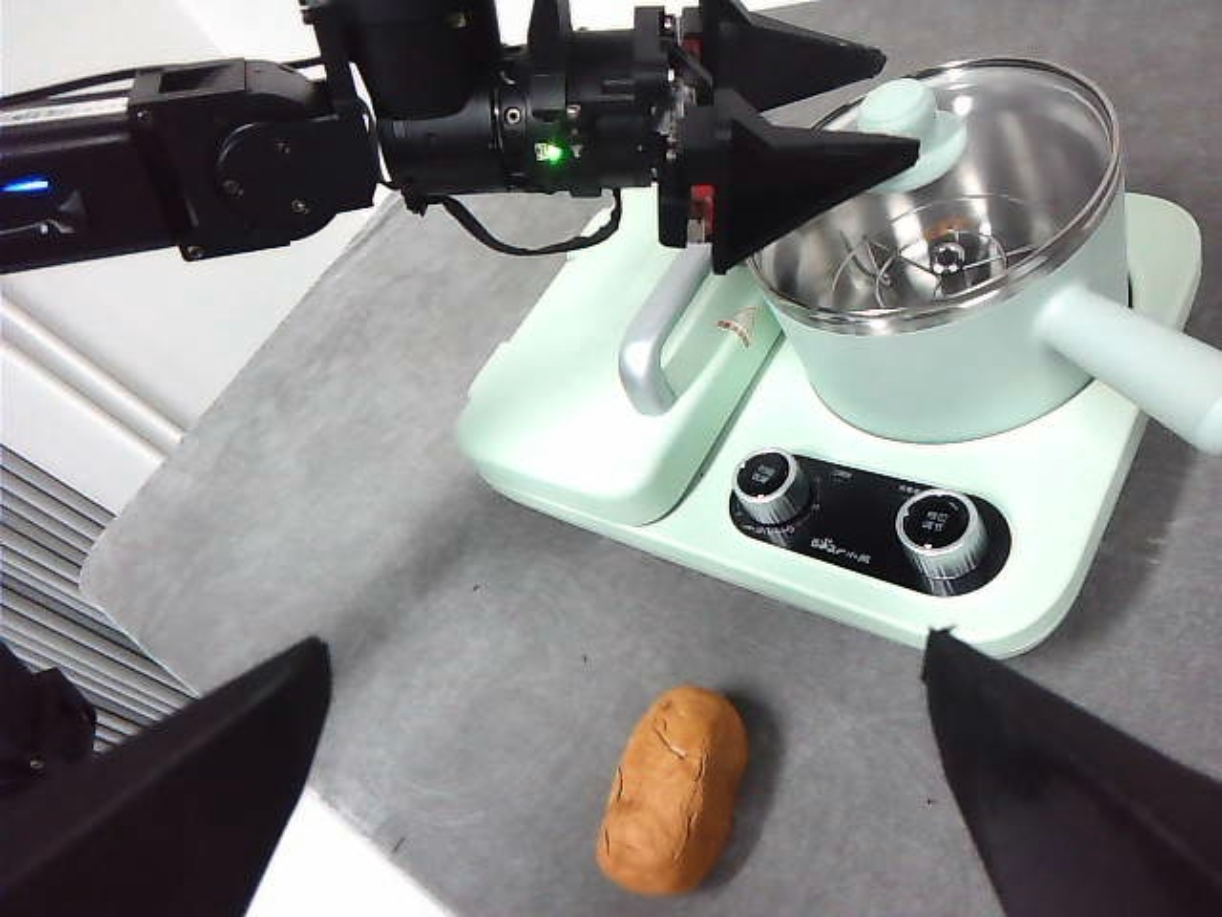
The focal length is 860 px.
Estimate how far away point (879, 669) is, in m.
0.408
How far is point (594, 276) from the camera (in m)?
0.548
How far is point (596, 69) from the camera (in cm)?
31.5
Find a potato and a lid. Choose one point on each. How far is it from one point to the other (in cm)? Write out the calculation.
Potato: pixel (671, 789), depth ≈ 37.3 cm
Lid: pixel (936, 172), depth ≈ 34.6 cm
Gap across the image ≈ 27.8 cm
Depth gap = 37.3 − 34.6 = 2.7 cm
Distance = √(gap across the image² + depth gap²) = √(27.8² + 2.7²) = 27.9 cm
